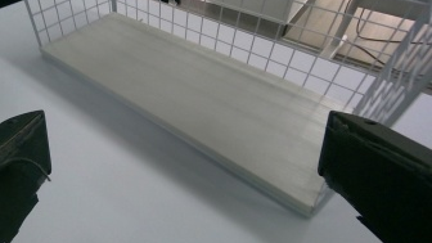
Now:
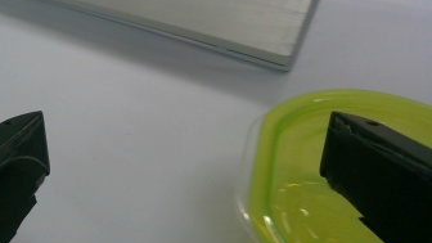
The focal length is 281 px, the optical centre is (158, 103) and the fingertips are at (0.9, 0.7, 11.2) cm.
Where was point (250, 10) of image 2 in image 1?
[280, 141]
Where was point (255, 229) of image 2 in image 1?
out of view
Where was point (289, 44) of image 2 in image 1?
[315, 192]
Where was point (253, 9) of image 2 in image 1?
[284, 140]
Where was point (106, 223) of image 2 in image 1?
out of view
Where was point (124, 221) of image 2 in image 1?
out of view
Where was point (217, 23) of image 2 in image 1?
[247, 151]
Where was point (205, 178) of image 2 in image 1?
out of view
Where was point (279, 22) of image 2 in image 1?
[307, 162]
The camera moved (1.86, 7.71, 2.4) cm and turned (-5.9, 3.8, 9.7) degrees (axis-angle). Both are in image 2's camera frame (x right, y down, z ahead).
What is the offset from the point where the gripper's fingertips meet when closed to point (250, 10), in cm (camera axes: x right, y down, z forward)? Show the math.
Same point in image 1: (280, 141)
Lens distortion: small
Corrected for the turn = (280, 141) rotated by (5.9, -3.8, -9.7) degrees = (260, 93)
Shift in y = 93 - 10 = 83 px
Pixels from centre = 93 - 103 = -10 px
Depth = (focal length * move down - pixels from centre * move ahead) / shift = (281 * 7.71 - (-10) * 2.4) / 83 = (2166.51 - (-24)) / 83 = 2190.51 / 83 = 26.4 cm
Right of the camera = (x - centre x) * depth / focal length = (250 - 158) * 26.4 / 281 = 8.6 cm
Down from the camera = (y - centre y) * depth / focal length = (10 - 103) * 26.4 / 281 = -8.7 cm
Offset = (right, down, depth) - fingertips = (8.6, -8.7, 26.4) - (0.9, 0.7, 11.2) = (7.7, -9.4, 15.2) cm
Between the fingers? no
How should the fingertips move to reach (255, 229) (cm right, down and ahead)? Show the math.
Same point in image 1: out of view, so can't triangulate
Depth by eye: about 15.3 cm
Right of the camera = (x - centre x) * depth / focal length = (255 - 158) * 15.3 / 281 = 5.3 cm
Down from the camera = (y - centre y) * depth / focal length = (229 - 103) * 15.3 / 281 = 6.9 cm
Offset = (right, down, depth) - fingertips = (5.3, 6.9, 15.3) - (0.9, 0.7, 11.2) = (4.4, 6.2, 4.1) cm
Between the fingers? no
